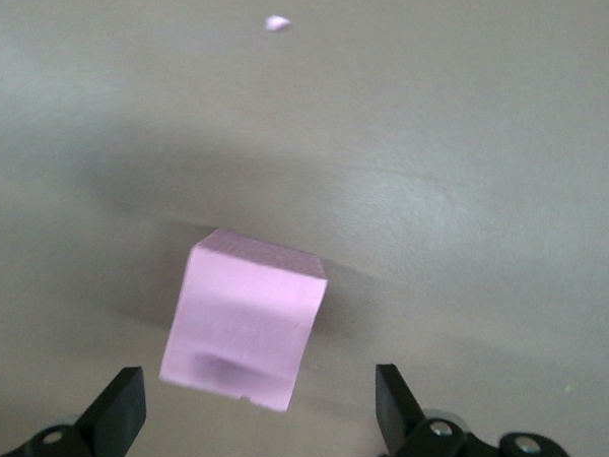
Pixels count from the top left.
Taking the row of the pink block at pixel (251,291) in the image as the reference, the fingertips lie below it.
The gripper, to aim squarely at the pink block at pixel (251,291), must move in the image up.
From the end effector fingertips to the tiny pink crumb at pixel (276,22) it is 17.8 cm.
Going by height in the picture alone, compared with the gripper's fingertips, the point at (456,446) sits lower.
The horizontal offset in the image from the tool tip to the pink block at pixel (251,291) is 0.4 cm left.
